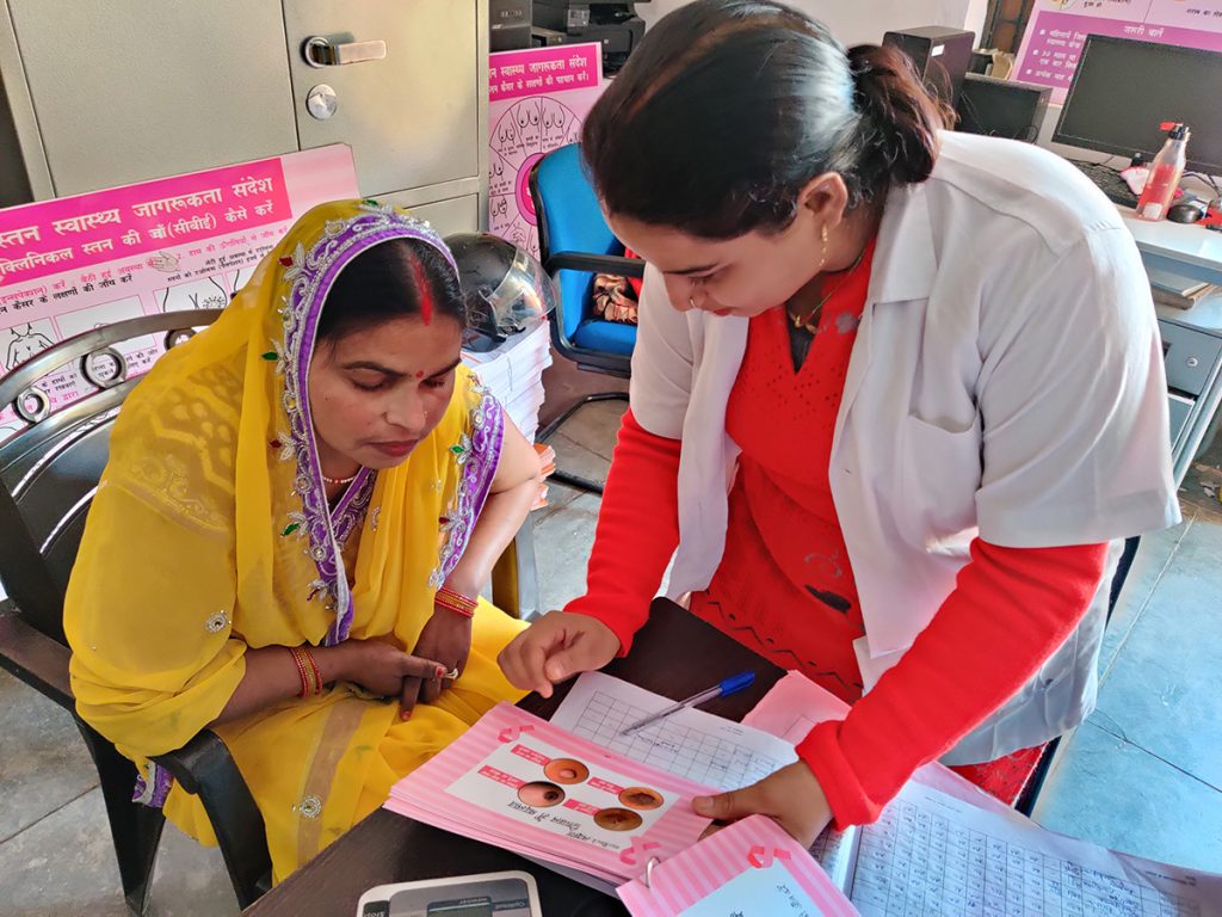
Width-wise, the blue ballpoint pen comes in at 1 centimetre.
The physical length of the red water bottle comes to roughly 20 centimetres.
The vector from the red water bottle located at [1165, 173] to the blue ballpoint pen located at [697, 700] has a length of 194 centimetres.
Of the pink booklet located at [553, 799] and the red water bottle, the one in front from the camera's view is the pink booklet.
